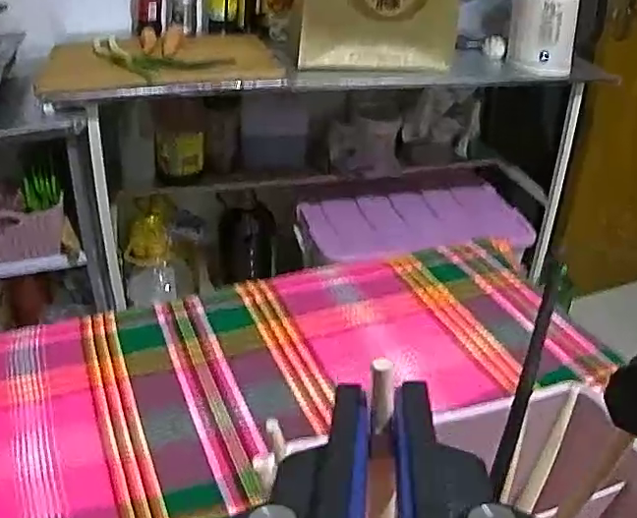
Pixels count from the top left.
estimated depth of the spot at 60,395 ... 16 inches.
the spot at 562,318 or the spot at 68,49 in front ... The spot at 562,318.
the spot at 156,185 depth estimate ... 54 inches.
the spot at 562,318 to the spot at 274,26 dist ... 40 inches.
